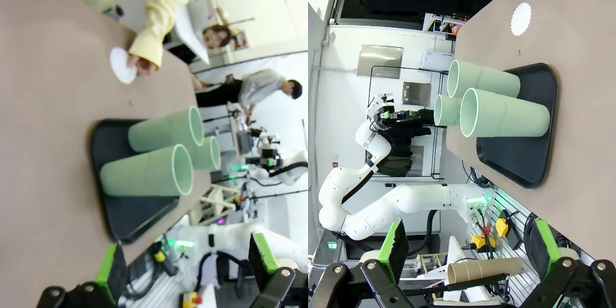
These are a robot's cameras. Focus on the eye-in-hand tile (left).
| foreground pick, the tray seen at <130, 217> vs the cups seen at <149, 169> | the cups |
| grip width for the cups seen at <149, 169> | 7.3 centimeters |
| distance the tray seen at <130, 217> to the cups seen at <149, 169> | 17.4 centimeters |
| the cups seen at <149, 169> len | 17.4 centimeters |
